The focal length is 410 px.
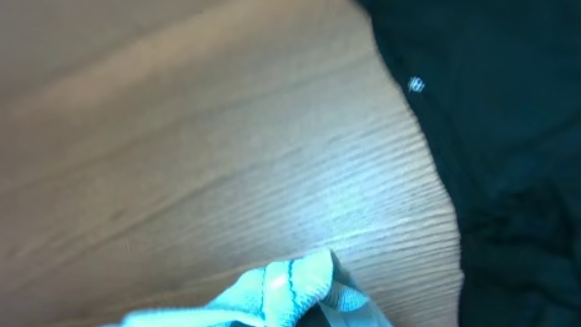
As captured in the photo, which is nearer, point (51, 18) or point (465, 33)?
point (465, 33)

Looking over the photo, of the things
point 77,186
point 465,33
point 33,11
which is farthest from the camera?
point 77,186

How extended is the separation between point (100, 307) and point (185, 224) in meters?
0.163

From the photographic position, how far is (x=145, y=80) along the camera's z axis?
592 millimetres

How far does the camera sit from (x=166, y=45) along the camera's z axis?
59.5 cm

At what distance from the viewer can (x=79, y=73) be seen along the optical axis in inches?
24.67

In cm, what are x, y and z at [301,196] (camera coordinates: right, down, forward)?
(1.3, 4.1, 50.1)

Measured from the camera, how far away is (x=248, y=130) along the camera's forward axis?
53.6 centimetres

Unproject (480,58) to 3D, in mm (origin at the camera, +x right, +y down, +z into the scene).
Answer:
(214, -119, 457)

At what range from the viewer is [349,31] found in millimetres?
528

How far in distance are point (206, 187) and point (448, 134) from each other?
30.5 centimetres

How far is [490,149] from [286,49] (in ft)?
0.925

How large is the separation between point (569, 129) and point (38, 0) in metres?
0.625

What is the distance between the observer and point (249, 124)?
537 millimetres

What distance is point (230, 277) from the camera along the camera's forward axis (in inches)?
19.79

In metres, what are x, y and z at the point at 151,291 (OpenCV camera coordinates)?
(-0.181, 0.167, 0.524)

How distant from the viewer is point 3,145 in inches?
25.01

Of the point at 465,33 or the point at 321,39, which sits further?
the point at 321,39

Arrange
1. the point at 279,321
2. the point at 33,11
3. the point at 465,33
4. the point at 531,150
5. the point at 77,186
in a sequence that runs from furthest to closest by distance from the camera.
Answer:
the point at 77,186, the point at 33,11, the point at 465,33, the point at 531,150, the point at 279,321

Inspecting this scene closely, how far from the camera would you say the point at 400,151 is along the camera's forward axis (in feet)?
1.582

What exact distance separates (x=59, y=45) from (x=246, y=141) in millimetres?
317

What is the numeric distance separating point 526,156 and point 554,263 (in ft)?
0.358

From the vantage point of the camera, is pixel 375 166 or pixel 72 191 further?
pixel 72 191
